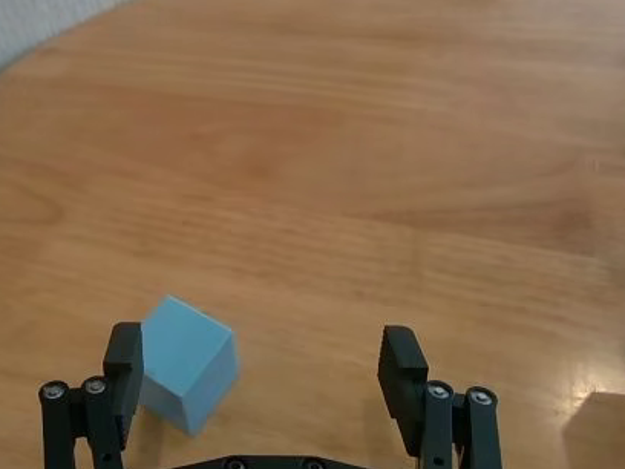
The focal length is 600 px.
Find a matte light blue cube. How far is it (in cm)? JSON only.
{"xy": [189, 348], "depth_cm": 20.4}
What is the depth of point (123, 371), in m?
0.154
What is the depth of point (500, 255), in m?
0.260
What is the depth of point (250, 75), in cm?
37.2
